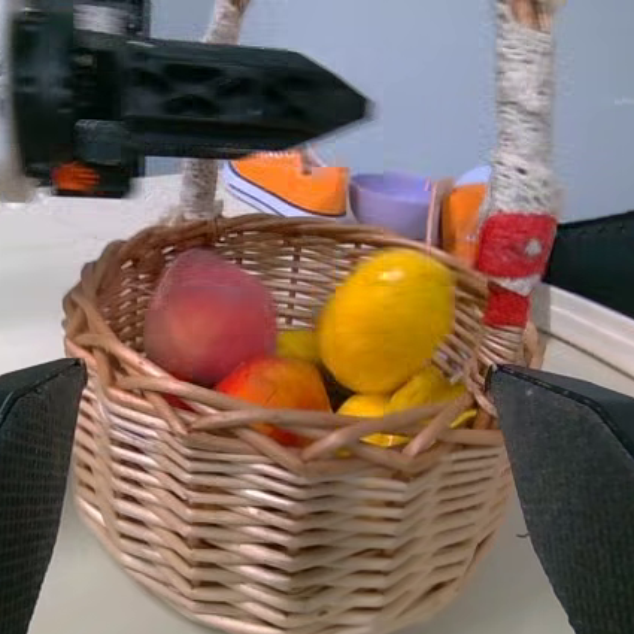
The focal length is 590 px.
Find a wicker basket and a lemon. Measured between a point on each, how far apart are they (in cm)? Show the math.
Wicker basket: at (334, 543), depth ≈ 18.2 cm
Lemon: at (387, 319), depth ≈ 26.1 cm
Difference in the image plane ≈ 8.3 cm
Depth difference = 26.1 - 18.2 = 7.9 cm
Distance = √(difference in the image plane² + depth difference²) = √(8.3² + 7.9²) = 11.5 cm
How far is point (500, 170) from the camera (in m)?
0.155
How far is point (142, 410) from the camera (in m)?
0.179
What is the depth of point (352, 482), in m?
0.170
